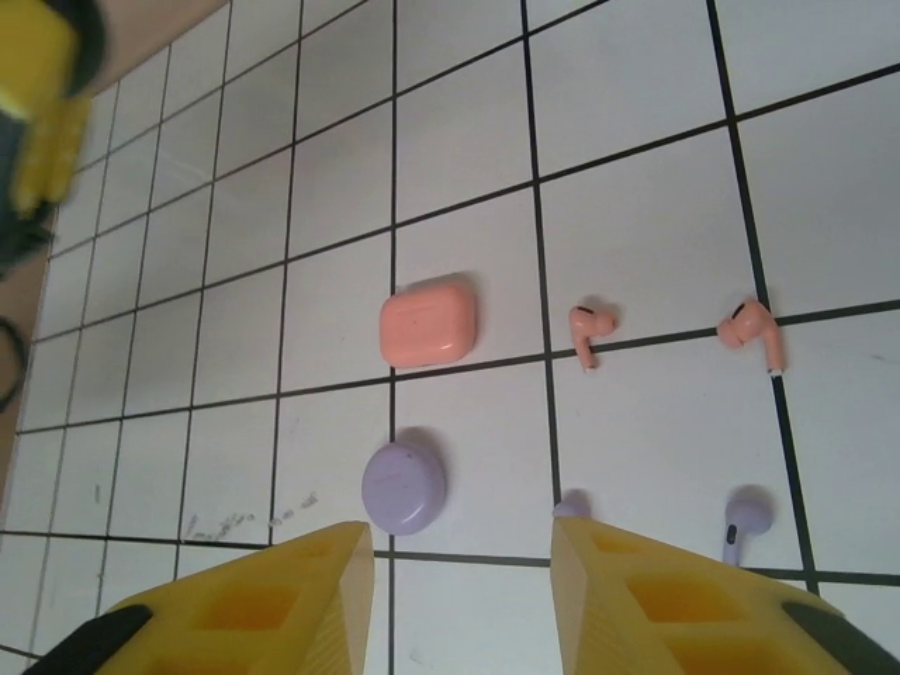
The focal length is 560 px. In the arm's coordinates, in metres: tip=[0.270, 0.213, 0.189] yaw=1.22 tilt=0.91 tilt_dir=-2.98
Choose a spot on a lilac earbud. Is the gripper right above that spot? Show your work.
Lilac earbud: at (748, 512)
Where the gripper would land: (682, 524)
Error right in the image ≈ 0.026 m
Error up in the image ≈ 0.004 m
Image right, in the arm's axes = (cos(yaw), sin(yaw)) = (cos(1.22), sin(1.22)) = (0.344, 0.939)
Image up, in the arm's axes = (-sin(yaw), cos(yaw)) = (-0.939, 0.344)
Move = error right × image right + error up × image up = 0.026 × (0.344, 0.939) + 0.004 × (-0.939, 0.344) = (0.005, 0.026) m
Target = tip + move = (0.270, 0.213) + (0.005, 0.026) = (0.275, 0.239) m
Length of the move = √(0.005² + 0.026²) = 0.026 m
Lined up (within 0.02 m)? 0.026 ≥ 0.02, so no
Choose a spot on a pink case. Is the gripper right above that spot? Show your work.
Pink case: at (429, 319)
Where the gripper would land: (682, 524)
Error right in the image ≈ -0.113 m
Error up in the image ≈ 0.108 m
Image right, in the arm's axes = (cos(yaw), sin(yaw)) = (cos(1.22), sin(1.22)) = (0.344, 0.939)
Image up, in the arm's axes = (-sin(yaw), cos(yaw)) = (-0.939, 0.344)
Move = error right × image right + error up × image up = -0.113 × (0.344, 0.939) + 0.108 × (-0.939, 0.344) = (-0.140, -0.069) m
Target = tip + move = (0.270, 0.213) + (-0.140, -0.069) = (0.130, 0.144) m
Length of the move = √((-0.140)² + (-0.069)²) = 0.156 m
Lined up (within 0.02 m)? 0.156 ≥ 0.02, so no
